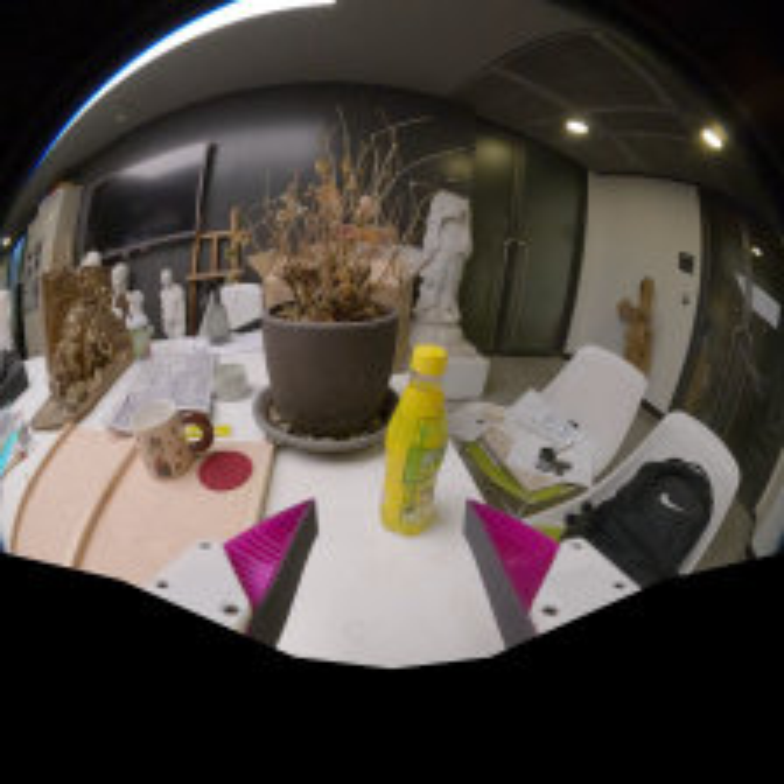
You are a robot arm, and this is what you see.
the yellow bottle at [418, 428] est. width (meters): 0.06
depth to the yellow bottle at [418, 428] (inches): 11
